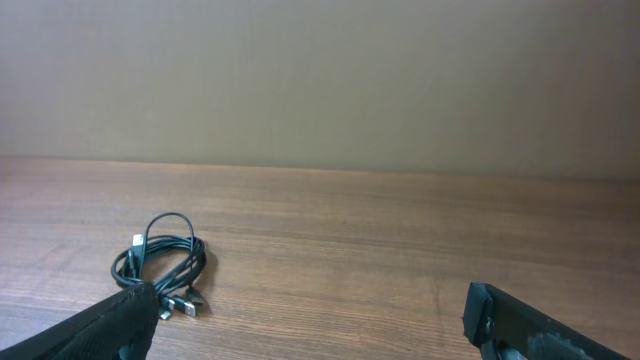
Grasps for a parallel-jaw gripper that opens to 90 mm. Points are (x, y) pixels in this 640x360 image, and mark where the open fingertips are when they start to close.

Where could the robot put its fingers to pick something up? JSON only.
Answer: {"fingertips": [[152, 290], [212, 282]]}

